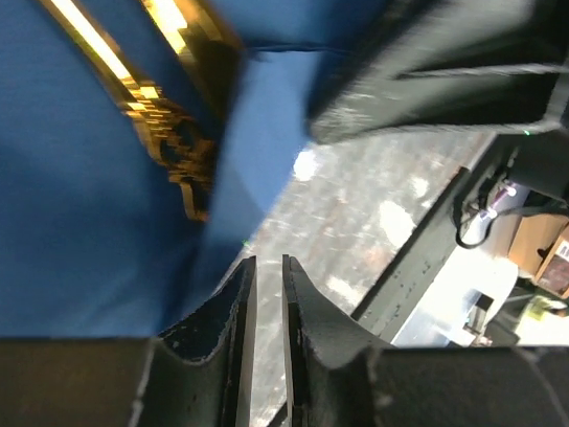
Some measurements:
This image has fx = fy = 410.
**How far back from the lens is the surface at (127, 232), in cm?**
11.7 cm.

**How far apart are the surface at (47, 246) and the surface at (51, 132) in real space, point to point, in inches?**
1.2 in.

